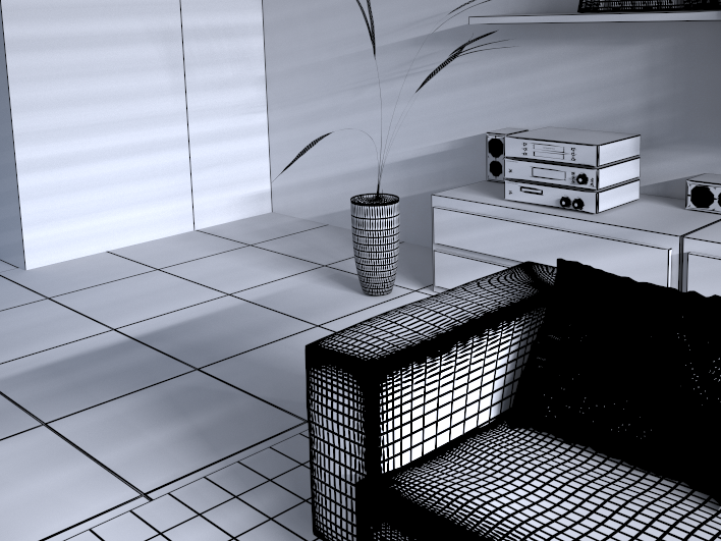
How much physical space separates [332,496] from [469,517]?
1.29ft

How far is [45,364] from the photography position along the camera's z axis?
3.41 metres

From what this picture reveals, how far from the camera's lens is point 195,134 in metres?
5.19

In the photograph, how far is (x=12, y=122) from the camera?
14.4 feet

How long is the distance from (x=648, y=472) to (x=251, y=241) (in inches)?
130

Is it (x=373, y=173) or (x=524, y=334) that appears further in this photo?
(x=373, y=173)

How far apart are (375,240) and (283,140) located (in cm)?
177

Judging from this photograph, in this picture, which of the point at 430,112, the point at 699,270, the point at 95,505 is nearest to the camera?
the point at 95,505

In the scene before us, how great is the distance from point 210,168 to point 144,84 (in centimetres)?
69

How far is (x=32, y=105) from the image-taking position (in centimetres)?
443

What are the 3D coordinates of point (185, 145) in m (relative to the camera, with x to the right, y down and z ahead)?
(-1.02, -0.73, 5.15)

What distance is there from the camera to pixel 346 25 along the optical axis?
4.89 meters

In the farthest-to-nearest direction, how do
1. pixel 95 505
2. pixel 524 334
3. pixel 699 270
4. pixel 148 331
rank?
pixel 148 331
pixel 699 270
pixel 95 505
pixel 524 334

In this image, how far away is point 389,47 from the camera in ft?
15.4

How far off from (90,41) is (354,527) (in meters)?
3.38

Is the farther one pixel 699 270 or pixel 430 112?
pixel 430 112

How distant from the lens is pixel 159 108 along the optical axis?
16.3 ft

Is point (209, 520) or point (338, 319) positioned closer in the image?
point (209, 520)

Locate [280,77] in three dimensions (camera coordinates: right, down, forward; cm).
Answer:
(-49, -117, 538)

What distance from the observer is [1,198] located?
4.65 m

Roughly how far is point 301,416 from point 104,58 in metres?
2.61

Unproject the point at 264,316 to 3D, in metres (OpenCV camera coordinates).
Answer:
(-0.41, 0.19, 3.87)

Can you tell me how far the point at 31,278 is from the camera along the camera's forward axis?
446 centimetres
